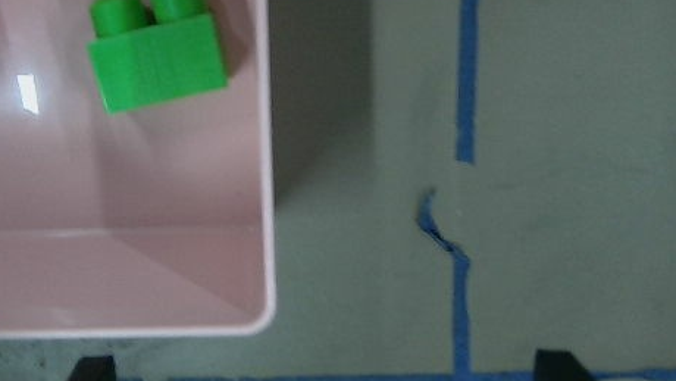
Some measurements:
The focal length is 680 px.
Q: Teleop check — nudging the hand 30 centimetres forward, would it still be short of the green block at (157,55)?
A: No
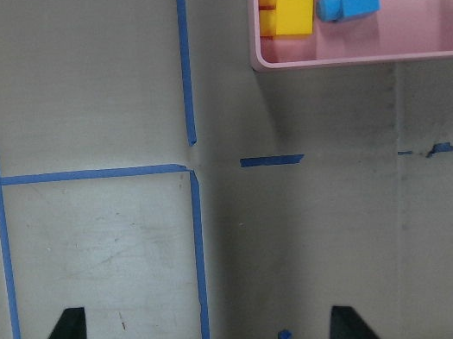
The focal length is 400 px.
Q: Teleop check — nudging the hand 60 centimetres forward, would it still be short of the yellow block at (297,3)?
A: No
